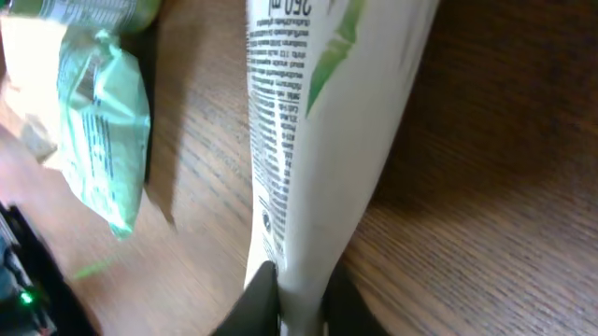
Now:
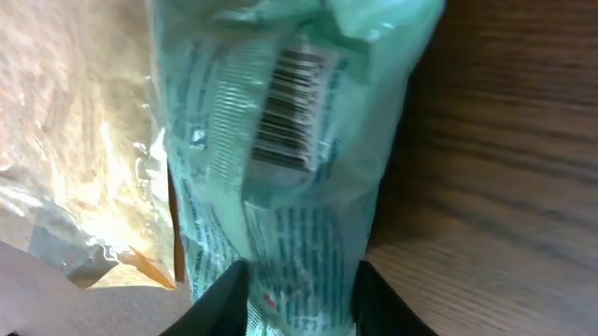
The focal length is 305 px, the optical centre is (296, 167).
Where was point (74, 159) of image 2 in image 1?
[45, 87]
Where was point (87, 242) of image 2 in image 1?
[50, 139]
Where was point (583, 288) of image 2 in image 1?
[203, 192]
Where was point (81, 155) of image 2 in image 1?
[48, 85]
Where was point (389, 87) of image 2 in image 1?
[129, 84]
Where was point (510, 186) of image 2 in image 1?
[185, 141]
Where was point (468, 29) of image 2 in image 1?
[173, 68]
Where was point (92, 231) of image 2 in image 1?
[53, 133]
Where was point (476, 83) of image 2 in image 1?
[176, 92]
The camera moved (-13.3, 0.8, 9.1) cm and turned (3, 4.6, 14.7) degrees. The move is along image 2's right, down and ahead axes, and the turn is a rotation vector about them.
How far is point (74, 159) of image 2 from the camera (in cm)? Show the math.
Same point in image 1: (45, 87)
Lens distortion: small
Without the rotation = (45, 87) rotated by (-3, -4.6, -14.7) degrees = (-8, 172)
Parallax in x = -8 - 74 = -82 px
Pixels from centre = -8 - 296 = -304 px
Depth = (focal length * move right - pixels from centre * move ahead) / parallax = (305 * (-13.3) - (-304) * 9.1) / (-82) = (-4056.5 - (-2766.4)) / (-82) = -1290.1 / (-82) = 15.7 cm
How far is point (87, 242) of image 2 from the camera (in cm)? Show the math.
Same point in image 1: (50, 139)
Lens distortion: small
Without the rotation = (50, 139) rotated by (-3, -4.6, -14.7) degrees = (9, 225)
Parallax in x = 9 - 87 = -78 px
Pixels from centre = 9 - 296 = -287 px
Depth = (focal length * move right - pixels from centre * move ahead) / parallax = (305 * (-13.3) - (-287) * 9.1) / (-78) = (-4056.5 - (-2611.7)) / (-78) = -1444.8 / (-78) = 18.5 cm
